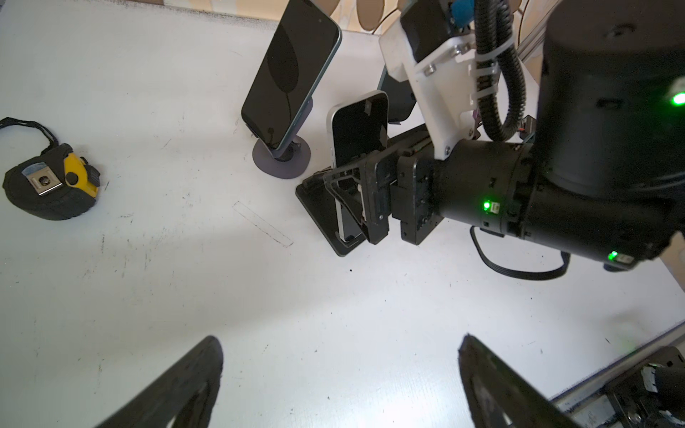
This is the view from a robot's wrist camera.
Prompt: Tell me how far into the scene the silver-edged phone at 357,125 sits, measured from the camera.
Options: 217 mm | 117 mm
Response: 217 mm

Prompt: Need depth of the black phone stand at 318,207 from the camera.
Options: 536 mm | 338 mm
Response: 338 mm

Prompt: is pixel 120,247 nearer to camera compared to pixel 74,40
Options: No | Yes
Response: Yes

